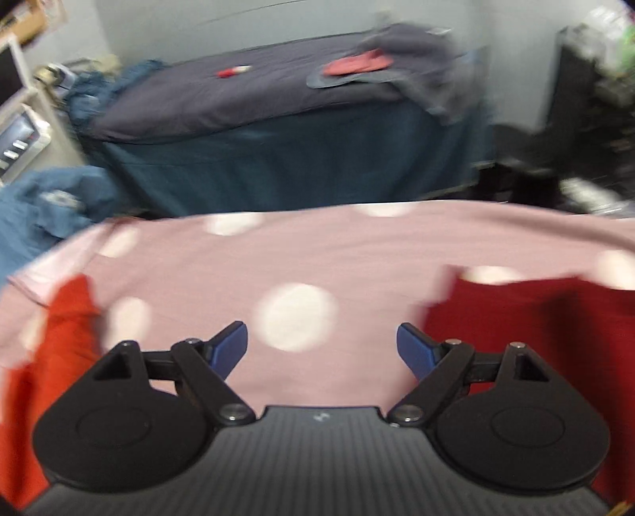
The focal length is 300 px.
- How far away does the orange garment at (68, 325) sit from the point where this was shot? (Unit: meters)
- roughly 0.214 meters
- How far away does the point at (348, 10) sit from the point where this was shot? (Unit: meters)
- roughly 0.881 meters
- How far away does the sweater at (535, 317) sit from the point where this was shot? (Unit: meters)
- roughly 0.207 meters
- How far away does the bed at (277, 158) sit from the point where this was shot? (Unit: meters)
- roughly 0.751 meters
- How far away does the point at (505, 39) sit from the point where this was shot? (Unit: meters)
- roughly 0.726 meters
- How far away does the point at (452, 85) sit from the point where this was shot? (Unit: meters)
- roughly 0.498 meters
